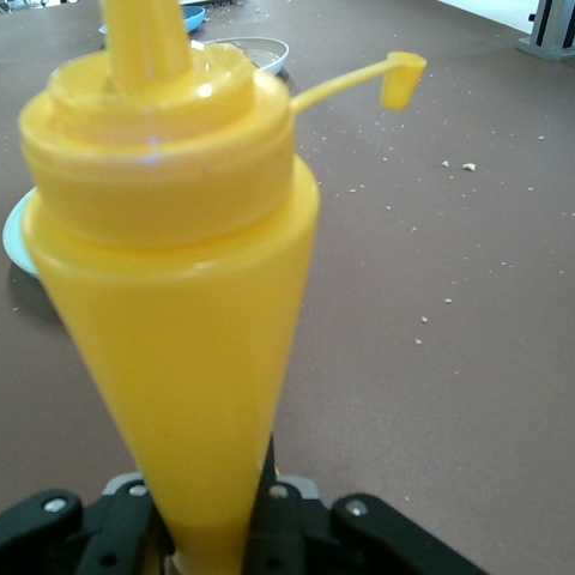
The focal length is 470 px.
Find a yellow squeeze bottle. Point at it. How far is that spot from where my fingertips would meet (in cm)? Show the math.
Where the fingertips would meet: at (222, 458), depth ≈ 16.4 cm
Yellow squeeze bottle: at (171, 212), depth ≈ 5.7 cm
Forward = object depth − fingertip depth = 5.7 − 16.4 = -10.7 cm
Right of the fingertips ≈ 0.1 cm
Down from the fingertips ≈ -6.9 cm
Straight-line distance = √(forward² + right² + down²) = √((-10.7)² + 0.1² + (-6.9)²) = 12.7 cm
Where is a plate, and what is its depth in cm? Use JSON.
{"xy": [267, 50], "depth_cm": 60.7}
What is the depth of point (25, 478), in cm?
19.6
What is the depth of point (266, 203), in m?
0.063
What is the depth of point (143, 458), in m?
0.089
